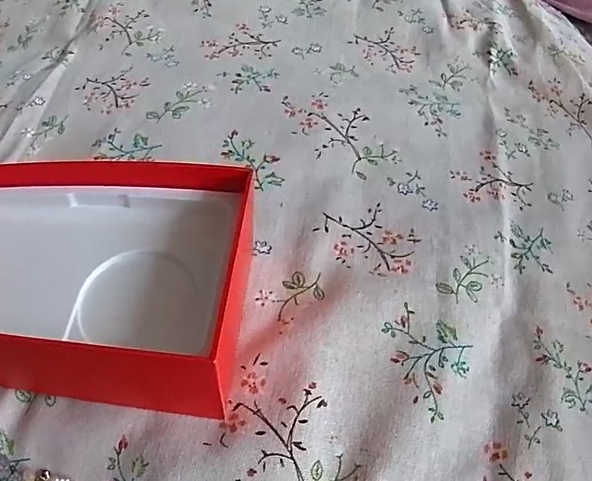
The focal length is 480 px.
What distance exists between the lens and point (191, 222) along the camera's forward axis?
204mm

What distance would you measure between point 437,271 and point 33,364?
19.8 centimetres

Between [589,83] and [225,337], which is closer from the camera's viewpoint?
[225,337]

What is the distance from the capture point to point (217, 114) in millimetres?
314

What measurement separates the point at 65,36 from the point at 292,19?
199 mm

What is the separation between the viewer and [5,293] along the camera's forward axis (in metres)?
0.18

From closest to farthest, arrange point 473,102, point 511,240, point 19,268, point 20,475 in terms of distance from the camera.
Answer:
point 20,475 → point 19,268 → point 511,240 → point 473,102

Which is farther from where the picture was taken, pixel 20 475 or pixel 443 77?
pixel 443 77

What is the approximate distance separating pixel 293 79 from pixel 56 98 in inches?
6.93

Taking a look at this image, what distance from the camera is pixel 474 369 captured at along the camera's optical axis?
0.21 m

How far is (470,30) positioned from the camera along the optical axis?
387 mm

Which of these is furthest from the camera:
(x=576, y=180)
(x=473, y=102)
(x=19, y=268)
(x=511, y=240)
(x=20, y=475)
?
(x=473, y=102)

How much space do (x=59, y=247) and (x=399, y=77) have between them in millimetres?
277

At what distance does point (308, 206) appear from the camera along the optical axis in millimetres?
272

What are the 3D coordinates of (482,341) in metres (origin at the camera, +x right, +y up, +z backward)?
(0.094, -0.047, -0.223)

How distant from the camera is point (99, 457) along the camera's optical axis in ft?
0.58

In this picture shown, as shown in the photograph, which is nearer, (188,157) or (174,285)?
(174,285)

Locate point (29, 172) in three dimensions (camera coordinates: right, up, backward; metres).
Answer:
(-0.127, 0.040, -0.207)

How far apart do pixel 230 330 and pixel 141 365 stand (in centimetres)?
3.7

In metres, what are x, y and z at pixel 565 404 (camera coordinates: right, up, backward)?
(0.136, -0.073, -0.201)

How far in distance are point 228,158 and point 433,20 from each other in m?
0.24

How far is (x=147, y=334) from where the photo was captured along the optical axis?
174 mm

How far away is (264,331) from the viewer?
0.714 ft
